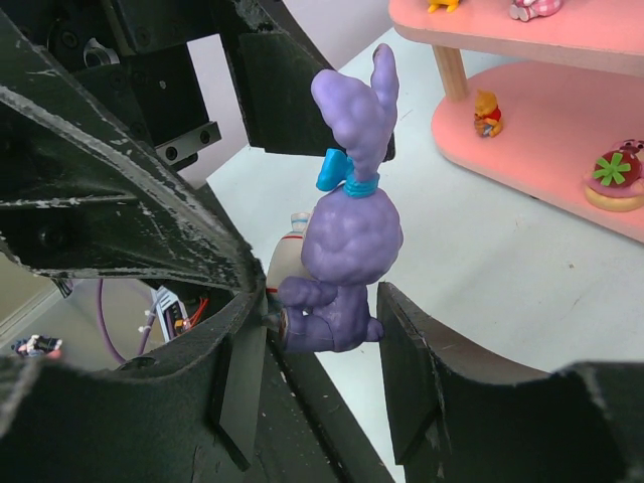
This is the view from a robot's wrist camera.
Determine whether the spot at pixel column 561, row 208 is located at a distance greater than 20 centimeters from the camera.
yes
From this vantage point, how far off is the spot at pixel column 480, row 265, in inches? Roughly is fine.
16 inches.
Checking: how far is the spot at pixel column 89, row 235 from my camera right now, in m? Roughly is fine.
The spot at pixel column 89, row 235 sits about 0.11 meters away.
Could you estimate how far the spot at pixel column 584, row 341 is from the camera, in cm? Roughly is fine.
The spot at pixel column 584, row 341 sits about 32 centimeters away.
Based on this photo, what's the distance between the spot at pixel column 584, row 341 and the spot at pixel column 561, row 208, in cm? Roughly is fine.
Best guess: 14 centimeters.
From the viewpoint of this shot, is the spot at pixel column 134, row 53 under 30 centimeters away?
yes
